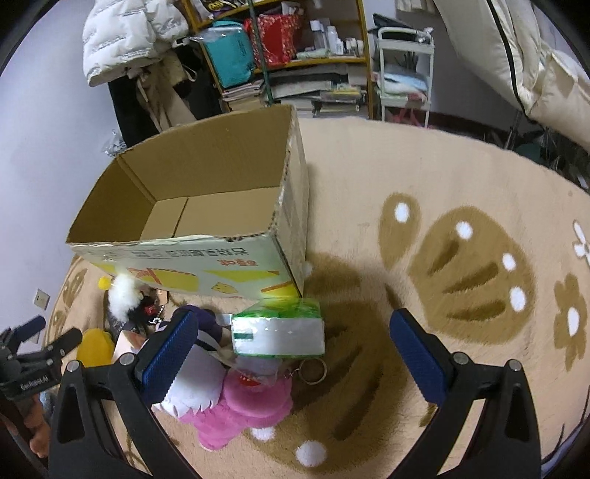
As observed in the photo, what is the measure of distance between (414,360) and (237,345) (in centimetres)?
9.8

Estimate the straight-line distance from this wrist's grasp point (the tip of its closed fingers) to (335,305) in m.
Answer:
0.08

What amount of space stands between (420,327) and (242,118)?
8.59 inches

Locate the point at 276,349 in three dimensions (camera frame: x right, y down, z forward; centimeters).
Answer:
(-1.0, 6.1, 12.3)

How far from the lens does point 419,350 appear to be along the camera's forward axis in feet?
0.24

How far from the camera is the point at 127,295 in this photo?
0.611 ft

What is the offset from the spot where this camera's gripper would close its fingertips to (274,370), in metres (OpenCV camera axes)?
(-0.014, 0.046, 0.004)

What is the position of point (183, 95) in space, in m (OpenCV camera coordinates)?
(-0.545, -0.733, 0.846)

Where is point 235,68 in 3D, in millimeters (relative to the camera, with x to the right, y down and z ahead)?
(-246, -750, 729)

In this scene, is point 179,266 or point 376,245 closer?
point 179,266

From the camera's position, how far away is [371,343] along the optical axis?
170mm

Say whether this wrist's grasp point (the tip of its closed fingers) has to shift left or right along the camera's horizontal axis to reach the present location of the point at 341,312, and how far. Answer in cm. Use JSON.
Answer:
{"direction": "right", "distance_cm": 4.0}

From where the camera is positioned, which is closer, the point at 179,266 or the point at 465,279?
the point at 179,266

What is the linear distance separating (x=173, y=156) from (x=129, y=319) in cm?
19.6

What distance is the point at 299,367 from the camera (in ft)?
0.56

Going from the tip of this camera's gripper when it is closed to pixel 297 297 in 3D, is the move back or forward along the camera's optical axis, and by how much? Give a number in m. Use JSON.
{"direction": "forward", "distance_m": 0.061}

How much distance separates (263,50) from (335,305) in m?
0.99

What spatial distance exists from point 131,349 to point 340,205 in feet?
0.86

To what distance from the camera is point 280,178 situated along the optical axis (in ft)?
0.84

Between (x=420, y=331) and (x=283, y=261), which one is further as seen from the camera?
(x=283, y=261)

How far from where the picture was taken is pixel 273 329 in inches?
4.86

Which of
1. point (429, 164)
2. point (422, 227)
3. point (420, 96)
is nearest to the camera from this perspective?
point (422, 227)

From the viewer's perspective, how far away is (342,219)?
240 millimetres

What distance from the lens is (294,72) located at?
78.9cm

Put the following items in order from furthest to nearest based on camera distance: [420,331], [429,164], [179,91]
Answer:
[179,91] > [429,164] > [420,331]

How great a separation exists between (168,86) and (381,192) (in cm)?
109.0

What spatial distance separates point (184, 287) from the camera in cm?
20.3
